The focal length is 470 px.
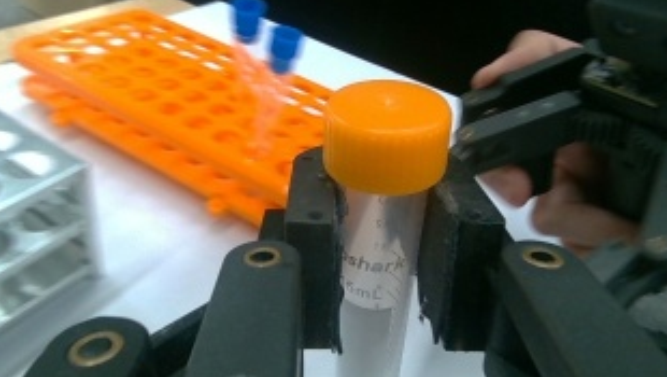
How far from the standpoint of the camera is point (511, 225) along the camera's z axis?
34.7 centimetres

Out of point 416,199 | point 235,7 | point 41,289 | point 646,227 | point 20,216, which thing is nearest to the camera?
point 416,199

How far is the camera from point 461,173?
9.8 centimetres

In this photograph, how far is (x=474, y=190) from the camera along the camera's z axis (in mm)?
90

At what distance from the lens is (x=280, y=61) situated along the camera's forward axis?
224 millimetres

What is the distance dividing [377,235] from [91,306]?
19.4 centimetres

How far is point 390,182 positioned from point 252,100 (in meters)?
0.248

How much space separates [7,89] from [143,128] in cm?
15.7

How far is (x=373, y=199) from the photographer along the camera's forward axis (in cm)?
9.0

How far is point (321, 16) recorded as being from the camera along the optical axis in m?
1.224

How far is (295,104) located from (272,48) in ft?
0.368

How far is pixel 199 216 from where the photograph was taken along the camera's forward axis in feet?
0.961

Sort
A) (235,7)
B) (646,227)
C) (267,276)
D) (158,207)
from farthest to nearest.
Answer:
(158,207) → (235,7) → (646,227) → (267,276)

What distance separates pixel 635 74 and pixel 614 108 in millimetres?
16

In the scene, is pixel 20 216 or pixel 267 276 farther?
pixel 20 216

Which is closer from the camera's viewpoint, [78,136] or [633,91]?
[633,91]

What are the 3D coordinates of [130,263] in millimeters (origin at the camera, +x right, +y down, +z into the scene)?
(-112, 41, 255)

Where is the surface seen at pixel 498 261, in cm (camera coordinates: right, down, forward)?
(2.9, 1.3, 8.2)

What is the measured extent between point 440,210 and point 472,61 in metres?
1.063

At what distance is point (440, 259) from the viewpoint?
0.287ft

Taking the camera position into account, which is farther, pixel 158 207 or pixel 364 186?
pixel 158 207

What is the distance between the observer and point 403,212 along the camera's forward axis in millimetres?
92

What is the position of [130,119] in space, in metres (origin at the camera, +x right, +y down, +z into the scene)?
(-0.126, -0.043, 0.286)
